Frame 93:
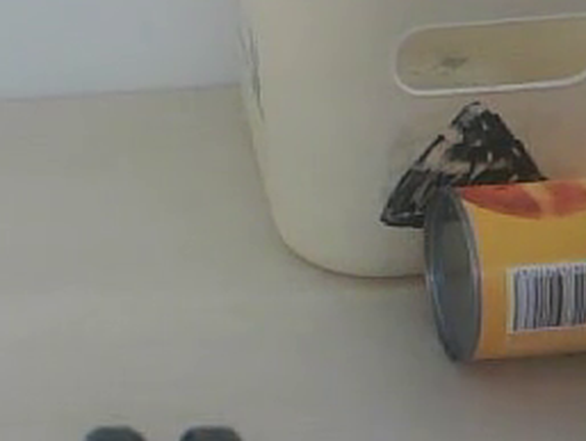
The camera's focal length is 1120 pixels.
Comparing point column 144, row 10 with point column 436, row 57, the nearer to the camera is point column 436, row 57.
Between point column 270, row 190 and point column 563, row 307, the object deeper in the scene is point column 270, row 190.
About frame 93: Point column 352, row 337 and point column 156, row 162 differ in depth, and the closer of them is point column 352, row 337.
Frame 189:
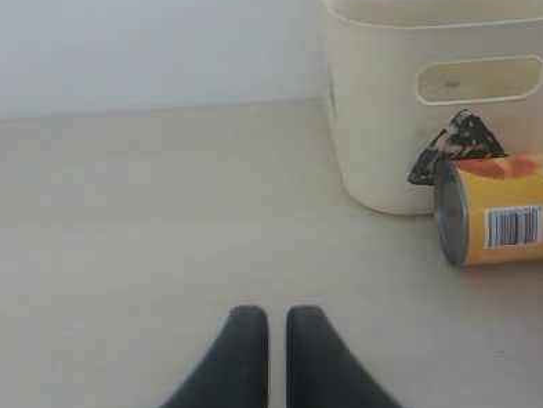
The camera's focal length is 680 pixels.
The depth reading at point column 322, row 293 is 0.435 metres.
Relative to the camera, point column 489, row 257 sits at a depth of 0.420 metres.
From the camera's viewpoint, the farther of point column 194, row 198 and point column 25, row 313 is point column 194, row 198.
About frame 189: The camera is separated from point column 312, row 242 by 0.482 metres.
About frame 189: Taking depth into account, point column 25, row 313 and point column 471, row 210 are 0.285 metres apart.
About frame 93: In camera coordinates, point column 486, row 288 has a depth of 0.420 metres.
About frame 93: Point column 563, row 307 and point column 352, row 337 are 0.091 metres apart.
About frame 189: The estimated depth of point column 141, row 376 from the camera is 0.383 metres.
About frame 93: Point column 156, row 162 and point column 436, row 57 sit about 0.168 metres from each other.
